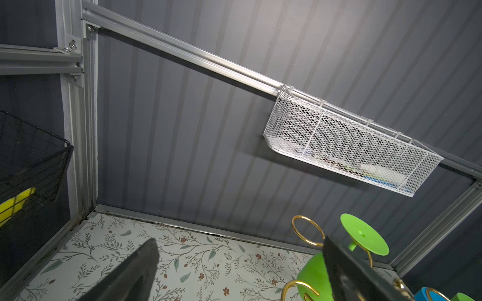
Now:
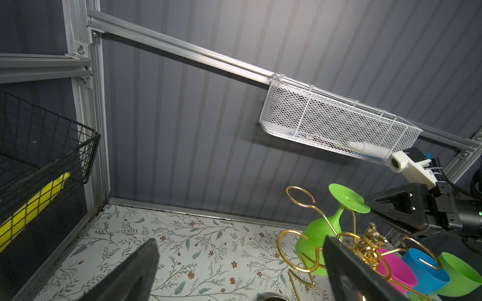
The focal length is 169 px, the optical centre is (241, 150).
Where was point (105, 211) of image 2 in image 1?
[89, 219]
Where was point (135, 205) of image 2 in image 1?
[123, 215]
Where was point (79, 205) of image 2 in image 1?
[60, 212]
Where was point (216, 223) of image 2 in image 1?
[209, 240]
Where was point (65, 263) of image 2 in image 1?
[34, 281]
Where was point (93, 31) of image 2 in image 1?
[87, 26]
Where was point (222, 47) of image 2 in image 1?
[228, 53]
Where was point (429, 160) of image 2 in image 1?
moved
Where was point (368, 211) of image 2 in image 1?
[387, 252]
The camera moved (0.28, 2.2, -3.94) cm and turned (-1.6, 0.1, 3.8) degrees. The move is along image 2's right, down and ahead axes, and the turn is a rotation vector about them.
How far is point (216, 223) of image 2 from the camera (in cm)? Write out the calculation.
Same point in image 1: (209, 240)
Lens distortion: small, but non-square pixels can throw off triangulation
Depth by eye ≈ 57.3 cm
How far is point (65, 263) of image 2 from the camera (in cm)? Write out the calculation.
Same point in image 1: (34, 281)
Lens distortion: small, but non-square pixels can throw off triangulation
Depth by eye ≈ 37.4 cm
